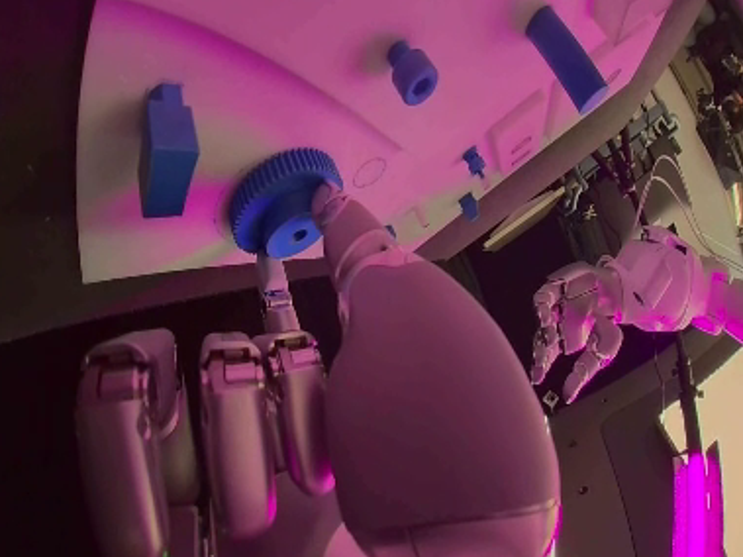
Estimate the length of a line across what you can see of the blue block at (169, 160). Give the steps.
Actual span: about 3.2 cm
Edges: (169, 83), (169, 216)
Span in pixels = 216 - 83 = 133 px
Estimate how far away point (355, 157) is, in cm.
13.6
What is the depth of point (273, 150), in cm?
10.3
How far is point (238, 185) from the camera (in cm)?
11.0
